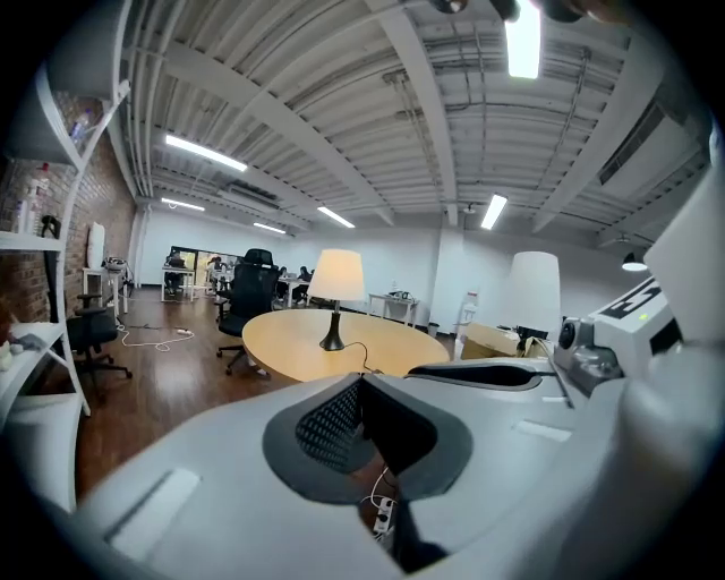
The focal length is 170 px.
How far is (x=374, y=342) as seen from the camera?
764 mm

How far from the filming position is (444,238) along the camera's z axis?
374.8 centimetres

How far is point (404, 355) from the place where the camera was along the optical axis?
25.83 inches

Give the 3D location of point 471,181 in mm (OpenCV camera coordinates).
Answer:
(1930, -1855, 2380)

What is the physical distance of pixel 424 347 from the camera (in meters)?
0.780

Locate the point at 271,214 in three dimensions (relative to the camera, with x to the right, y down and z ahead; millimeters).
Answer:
(-2764, -2267, 4672)

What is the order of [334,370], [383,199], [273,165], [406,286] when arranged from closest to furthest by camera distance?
[334,370] < [273,165] < [383,199] < [406,286]

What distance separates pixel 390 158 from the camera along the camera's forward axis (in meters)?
2.308

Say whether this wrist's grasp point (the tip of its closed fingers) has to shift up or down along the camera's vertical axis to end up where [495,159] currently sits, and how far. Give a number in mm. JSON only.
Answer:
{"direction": "up", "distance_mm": 1875}

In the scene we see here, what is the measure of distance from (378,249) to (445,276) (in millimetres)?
1954

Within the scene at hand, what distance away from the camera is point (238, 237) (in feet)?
15.079

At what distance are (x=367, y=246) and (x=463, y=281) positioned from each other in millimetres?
2759

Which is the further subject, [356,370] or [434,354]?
[434,354]

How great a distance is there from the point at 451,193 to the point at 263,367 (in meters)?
3.138

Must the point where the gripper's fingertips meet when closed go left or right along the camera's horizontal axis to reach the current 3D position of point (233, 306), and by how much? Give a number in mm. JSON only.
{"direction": "left", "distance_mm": 1403}

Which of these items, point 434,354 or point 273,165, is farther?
point 273,165

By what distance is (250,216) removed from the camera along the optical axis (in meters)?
4.618

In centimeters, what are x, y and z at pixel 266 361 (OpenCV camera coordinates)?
(-27.3, 21.5, 43.5)

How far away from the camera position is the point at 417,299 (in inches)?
166.51

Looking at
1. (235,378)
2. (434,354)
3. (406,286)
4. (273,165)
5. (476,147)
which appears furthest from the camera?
(406,286)

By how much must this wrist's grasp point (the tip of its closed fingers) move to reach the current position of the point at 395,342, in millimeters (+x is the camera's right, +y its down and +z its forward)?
(162, 214, 692)

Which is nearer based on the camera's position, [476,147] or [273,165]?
[476,147]

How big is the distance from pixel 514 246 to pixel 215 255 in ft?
26.084

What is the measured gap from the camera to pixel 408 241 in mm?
4346

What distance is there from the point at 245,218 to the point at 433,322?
6157 millimetres

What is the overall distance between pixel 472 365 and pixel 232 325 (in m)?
1.829

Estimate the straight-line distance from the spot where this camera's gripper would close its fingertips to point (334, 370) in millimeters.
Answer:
409
